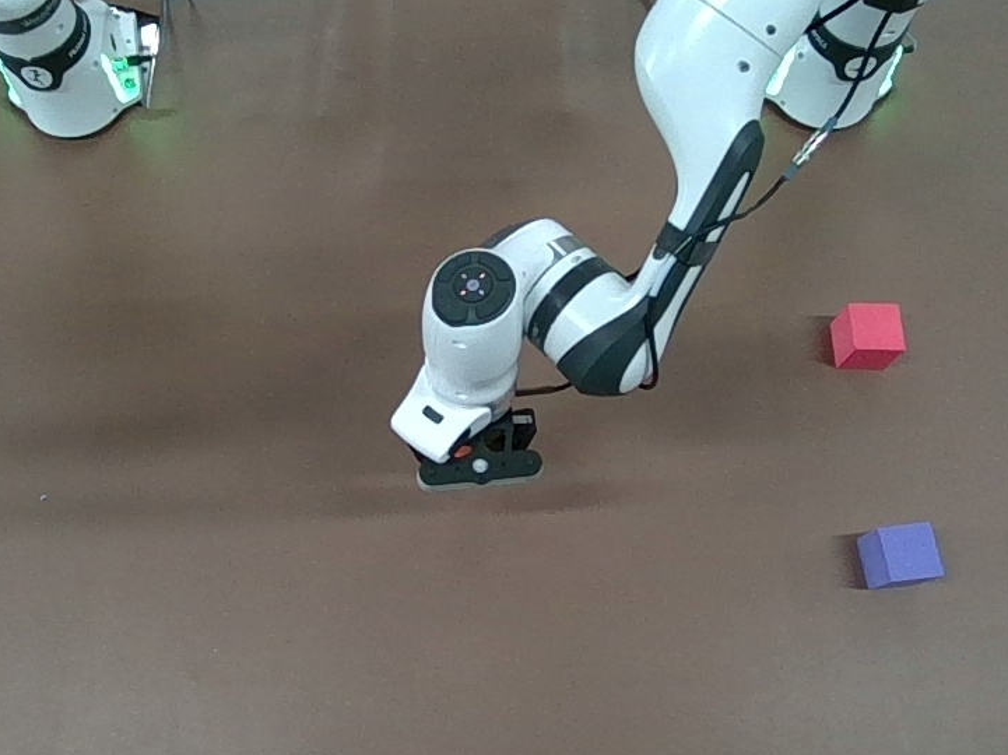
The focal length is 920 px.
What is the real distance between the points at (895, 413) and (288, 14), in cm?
100.8
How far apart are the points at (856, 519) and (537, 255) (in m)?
0.568
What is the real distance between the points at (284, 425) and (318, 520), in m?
0.130
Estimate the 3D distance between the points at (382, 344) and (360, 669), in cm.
40.0
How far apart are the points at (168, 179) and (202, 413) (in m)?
0.356
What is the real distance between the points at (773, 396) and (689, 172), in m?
0.498
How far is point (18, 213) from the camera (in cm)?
125.4
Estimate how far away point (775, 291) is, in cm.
118.7
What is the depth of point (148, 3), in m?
1.359
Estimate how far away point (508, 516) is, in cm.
109.2
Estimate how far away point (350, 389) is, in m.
1.152
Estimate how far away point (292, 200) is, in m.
1.255
